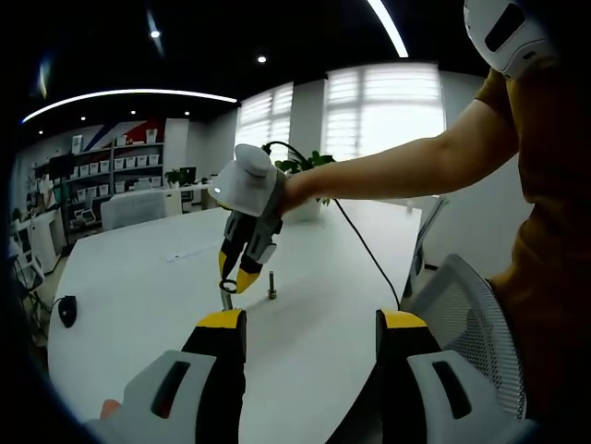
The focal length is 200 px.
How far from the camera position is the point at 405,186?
0.233 metres

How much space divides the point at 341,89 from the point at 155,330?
303.9 centimetres

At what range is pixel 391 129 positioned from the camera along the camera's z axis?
1.994 meters

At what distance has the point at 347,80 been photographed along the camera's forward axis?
7.019ft

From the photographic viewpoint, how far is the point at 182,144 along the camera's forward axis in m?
3.755

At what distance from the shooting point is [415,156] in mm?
216

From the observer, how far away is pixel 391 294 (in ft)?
1.382

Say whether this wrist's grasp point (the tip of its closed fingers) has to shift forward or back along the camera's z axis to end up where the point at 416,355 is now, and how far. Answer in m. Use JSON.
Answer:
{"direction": "back", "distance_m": 0.058}

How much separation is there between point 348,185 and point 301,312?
0.832 ft

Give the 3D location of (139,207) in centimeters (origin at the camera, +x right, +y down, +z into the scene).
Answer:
(-115.5, -14.0, 101.1)

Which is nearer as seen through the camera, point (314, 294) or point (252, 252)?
point (252, 252)

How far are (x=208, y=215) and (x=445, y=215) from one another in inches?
86.21

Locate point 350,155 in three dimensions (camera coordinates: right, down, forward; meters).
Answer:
(0.604, -0.938, 2.395)

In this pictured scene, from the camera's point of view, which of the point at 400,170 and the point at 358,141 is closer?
the point at 400,170

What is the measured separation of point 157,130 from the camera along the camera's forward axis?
3120 mm

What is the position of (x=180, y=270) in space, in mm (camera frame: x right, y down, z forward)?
(-340, 118, 452)

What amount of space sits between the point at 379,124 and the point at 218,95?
338.9 cm

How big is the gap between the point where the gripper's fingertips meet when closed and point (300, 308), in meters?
0.274

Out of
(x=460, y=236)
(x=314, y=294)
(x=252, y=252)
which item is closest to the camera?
(x=252, y=252)

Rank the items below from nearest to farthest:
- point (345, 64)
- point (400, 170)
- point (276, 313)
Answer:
point (400, 170) → point (276, 313) → point (345, 64)

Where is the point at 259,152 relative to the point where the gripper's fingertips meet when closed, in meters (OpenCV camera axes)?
(-0.053, -0.141, 0.083)

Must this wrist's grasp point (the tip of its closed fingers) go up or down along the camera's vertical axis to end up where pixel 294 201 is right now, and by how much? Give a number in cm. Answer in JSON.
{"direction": "up", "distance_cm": 9.4}

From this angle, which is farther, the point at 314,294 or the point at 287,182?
the point at 314,294

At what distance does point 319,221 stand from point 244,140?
3.451 meters

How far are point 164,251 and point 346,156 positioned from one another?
2.377 meters

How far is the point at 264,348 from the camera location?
26.2 cm

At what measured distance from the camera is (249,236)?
0.964 ft
